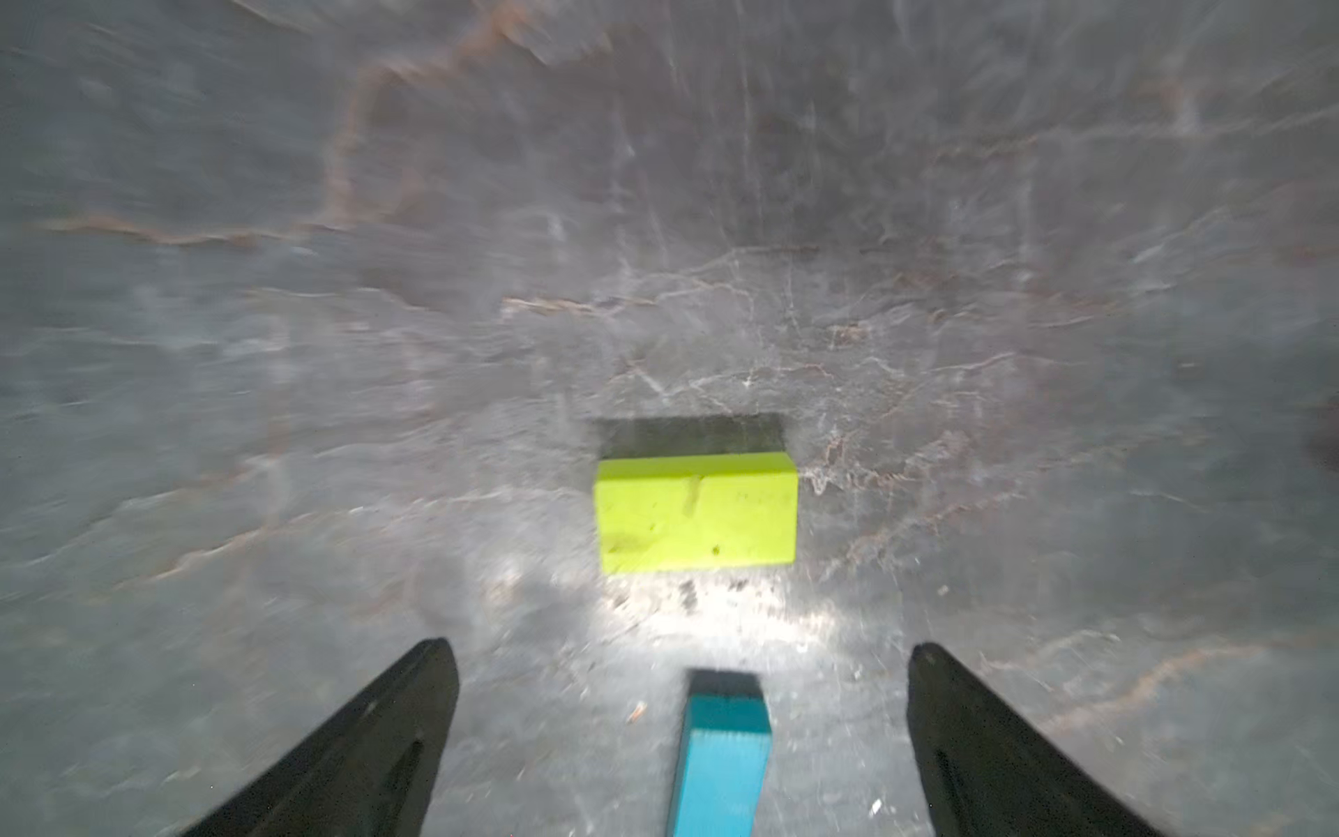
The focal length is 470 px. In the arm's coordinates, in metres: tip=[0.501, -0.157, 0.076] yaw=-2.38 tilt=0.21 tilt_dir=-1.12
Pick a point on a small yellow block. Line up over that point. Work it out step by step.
Small yellow block: pixel (685, 513)
Going straight down, the gripper lands at: (665, 544)
Gap right in the image ≈ 0.006 m
Gap up in the image ≈ 0.009 m
Image right, in the arm's axes = (cos(yaw), sin(yaw)) = (cos(-2.38), sin(-2.38)) = (-0.724, -0.690)
Image up, in the arm's axes = (-sin(yaw), cos(yaw)) = (0.690, -0.724)
Move = gap right * image right + gap up * image up = 0.006 * (-0.724, -0.690) + 0.009 * (0.690, -0.724) = (0.002, -0.011) m
New position = tip + move = (0.501, -0.157) + (0.002, -0.011) = (0.503, -0.168) m
Length of the move = sqrt(0.002^2 + (-0.011)^2) = 0.011 m
Lined up to begin with (within 0.02 m)? 0.011 < 0.02, so yes
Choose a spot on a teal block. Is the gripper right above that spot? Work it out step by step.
Teal block: pixel (727, 730)
Going straight down, the gripper lands at: (665, 544)
Gap right in the image ≈ 0.021 m
Gap up in the image ≈ -0.071 m
Image right, in the arm's axes = (cos(yaw), sin(yaw)) = (cos(-2.38), sin(-2.38)) = (-0.724, -0.690)
Image up, in the arm's axes = (-sin(yaw), cos(yaw)) = (0.690, -0.724)
Move = gap right * image right + gap up * image up = 0.021 * (-0.724, -0.690) + (-0.071) * (0.690, -0.724) = (-0.064, 0.037) m
New position = tip + move = (0.501, -0.157) + (-0.064, 0.037) = (0.437, -0.120) m
Length of the move = sqrt((-0.064)^2 + 0.037^2) = 0.074 m
Lined up (within 0.02 m)? 0.074 >= 0.02, so no
